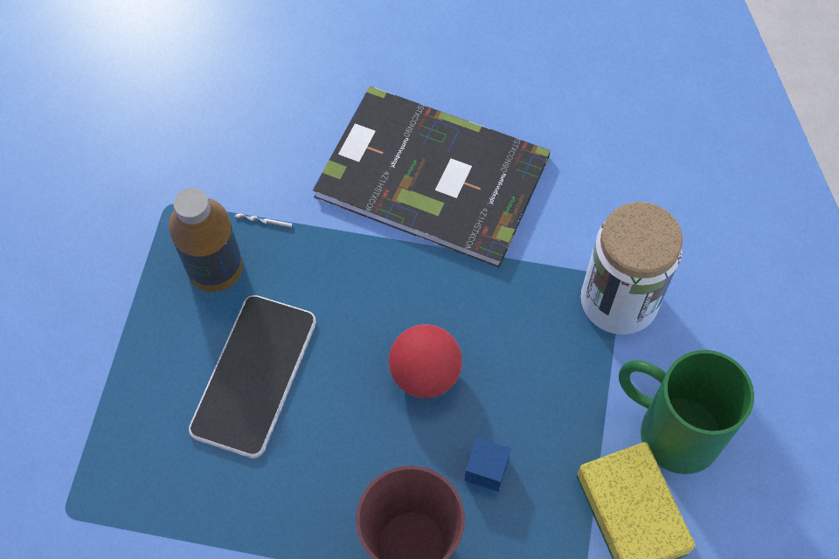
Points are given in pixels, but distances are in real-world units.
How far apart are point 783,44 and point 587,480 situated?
160.3 centimetres

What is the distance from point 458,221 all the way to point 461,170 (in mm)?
58

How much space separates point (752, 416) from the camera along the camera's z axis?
104.2cm

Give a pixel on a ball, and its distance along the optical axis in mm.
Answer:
(425, 361), 999 mm

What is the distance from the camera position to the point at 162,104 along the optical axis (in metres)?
1.197

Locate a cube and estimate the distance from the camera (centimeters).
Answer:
(487, 464), 99.1 centimeters

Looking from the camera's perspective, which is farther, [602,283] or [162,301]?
[162,301]

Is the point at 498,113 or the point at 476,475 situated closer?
the point at 476,475

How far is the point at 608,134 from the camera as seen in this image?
1177 mm

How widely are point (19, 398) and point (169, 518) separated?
18.7 centimetres

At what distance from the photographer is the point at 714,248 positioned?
1.118 meters

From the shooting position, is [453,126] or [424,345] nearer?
[424,345]

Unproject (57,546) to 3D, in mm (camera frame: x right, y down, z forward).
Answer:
(-317, 233, 994)

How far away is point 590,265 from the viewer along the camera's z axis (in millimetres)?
1026

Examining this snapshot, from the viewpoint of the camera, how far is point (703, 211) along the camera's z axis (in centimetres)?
113.6

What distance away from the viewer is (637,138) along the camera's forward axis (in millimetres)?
1175

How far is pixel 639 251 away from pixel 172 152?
0.497m

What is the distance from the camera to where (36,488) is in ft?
3.335

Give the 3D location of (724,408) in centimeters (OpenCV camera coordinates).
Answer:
(27.0, 11.4, 100.5)
